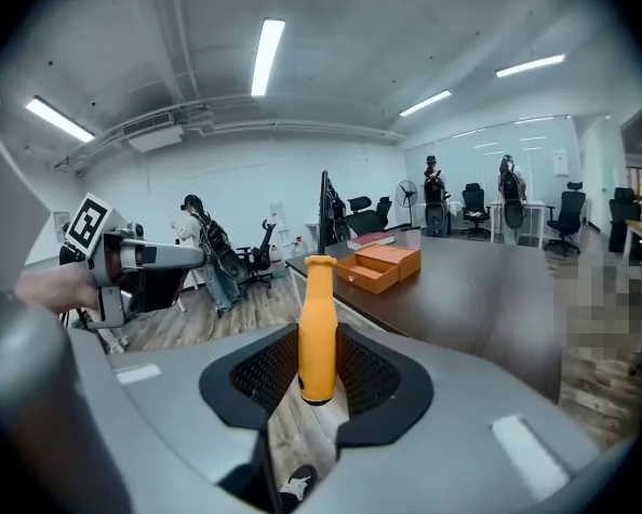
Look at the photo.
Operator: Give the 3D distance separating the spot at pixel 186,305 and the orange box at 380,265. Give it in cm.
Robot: 303
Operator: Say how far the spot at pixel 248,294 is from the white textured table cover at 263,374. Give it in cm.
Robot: Not visible
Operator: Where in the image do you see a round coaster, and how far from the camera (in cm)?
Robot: Not in view
